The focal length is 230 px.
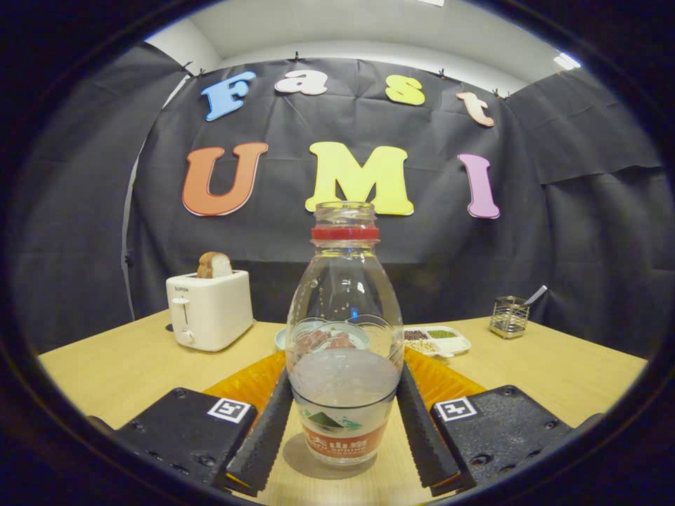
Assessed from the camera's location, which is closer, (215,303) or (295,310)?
(295,310)

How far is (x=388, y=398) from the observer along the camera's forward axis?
0.087 m

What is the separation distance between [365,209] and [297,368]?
3.36 inches

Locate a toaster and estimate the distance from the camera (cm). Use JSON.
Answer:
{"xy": [211, 309], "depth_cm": 36.6}

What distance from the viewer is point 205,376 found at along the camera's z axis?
0.272 metres

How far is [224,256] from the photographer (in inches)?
19.80

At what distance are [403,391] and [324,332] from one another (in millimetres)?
54

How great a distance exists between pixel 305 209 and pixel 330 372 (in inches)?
25.03

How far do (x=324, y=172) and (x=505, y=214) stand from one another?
0.719 metres

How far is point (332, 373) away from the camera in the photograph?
82 mm

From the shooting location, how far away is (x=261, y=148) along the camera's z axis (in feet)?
2.252

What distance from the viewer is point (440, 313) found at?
68.8cm

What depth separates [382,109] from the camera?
73.7cm

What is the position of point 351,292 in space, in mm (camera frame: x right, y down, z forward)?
(5, 18, 90)

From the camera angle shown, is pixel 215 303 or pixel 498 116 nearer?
pixel 215 303

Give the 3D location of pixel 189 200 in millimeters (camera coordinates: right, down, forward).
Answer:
(-503, -209, 649)

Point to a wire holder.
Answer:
[510,316]

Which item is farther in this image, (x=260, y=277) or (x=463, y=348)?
(x=260, y=277)

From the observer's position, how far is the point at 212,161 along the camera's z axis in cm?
66.8
